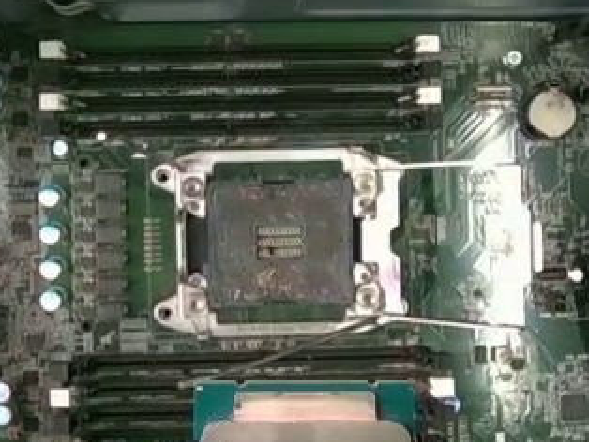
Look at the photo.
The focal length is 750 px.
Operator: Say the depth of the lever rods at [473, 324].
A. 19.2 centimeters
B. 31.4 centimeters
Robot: B
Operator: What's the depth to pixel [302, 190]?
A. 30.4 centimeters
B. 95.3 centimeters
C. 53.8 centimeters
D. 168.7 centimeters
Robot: A
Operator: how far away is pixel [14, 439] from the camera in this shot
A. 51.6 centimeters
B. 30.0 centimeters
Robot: B
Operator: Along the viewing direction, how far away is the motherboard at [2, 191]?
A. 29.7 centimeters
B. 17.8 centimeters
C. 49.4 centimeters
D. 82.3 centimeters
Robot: A
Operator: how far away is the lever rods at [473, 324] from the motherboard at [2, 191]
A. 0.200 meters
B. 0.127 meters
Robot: A
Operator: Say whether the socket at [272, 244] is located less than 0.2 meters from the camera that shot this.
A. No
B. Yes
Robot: A
